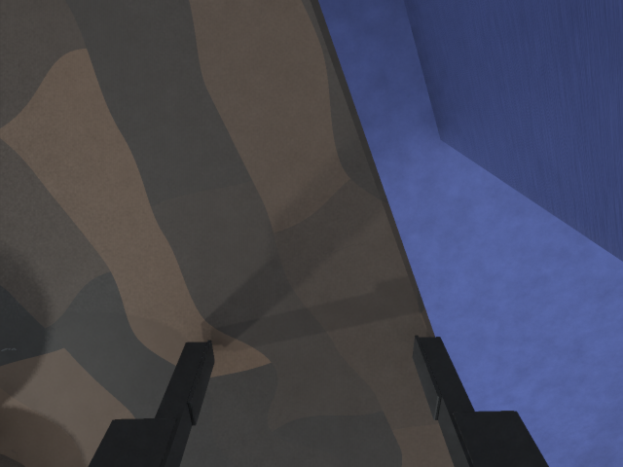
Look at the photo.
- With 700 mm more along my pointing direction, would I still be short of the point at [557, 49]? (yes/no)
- No
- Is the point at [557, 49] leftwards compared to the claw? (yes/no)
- No
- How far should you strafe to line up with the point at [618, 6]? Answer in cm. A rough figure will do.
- Right by 24 cm
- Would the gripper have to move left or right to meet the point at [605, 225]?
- Right
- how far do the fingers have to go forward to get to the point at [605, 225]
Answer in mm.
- 281 mm
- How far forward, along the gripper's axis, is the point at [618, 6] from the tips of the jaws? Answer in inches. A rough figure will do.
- 10 in
